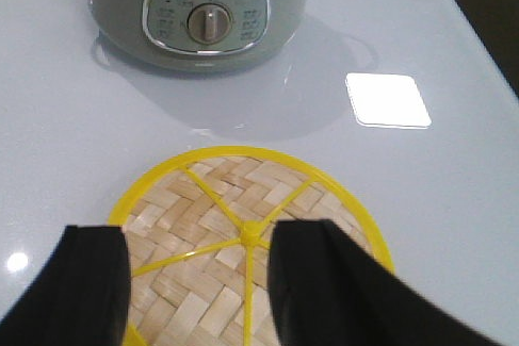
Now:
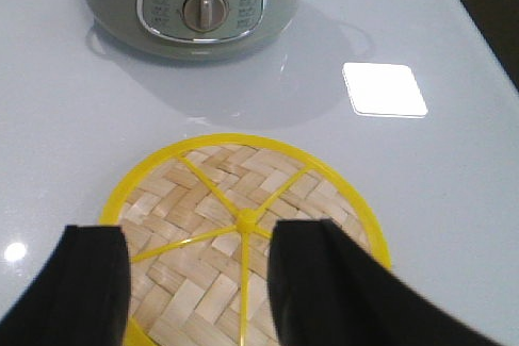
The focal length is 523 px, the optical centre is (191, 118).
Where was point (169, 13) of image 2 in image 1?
[174, 25]
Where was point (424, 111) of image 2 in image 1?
[428, 121]
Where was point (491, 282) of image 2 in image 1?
[496, 296]
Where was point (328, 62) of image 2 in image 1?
[332, 73]
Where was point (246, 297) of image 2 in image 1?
[250, 310]
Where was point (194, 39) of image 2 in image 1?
[198, 52]
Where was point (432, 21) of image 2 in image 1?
[435, 34]
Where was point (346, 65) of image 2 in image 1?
[349, 76]
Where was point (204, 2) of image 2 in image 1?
[208, 15]
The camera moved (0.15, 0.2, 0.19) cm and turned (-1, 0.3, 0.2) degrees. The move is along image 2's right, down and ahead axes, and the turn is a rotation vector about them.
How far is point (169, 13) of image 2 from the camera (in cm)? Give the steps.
Match in image 1: (174, 25)
Lens distortion: small
Corrected for the turn = (174, 25) rotated by (1, -0.3, -0.2) degrees = (171, 16)
Disparity in y = 16 − 13 = 3 px, too small to triangulate
Depth ≈ 48.5 cm
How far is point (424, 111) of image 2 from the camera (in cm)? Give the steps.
Match in image 1: (428, 121)
Lens distortion: small
Corrected for the turn = (428, 121) rotated by (1, -0.3, -0.2) degrees = (425, 111)
Disparity in x = 425 − 424 = 1 px, too small to triangulate
Depth ≈ 53.6 cm
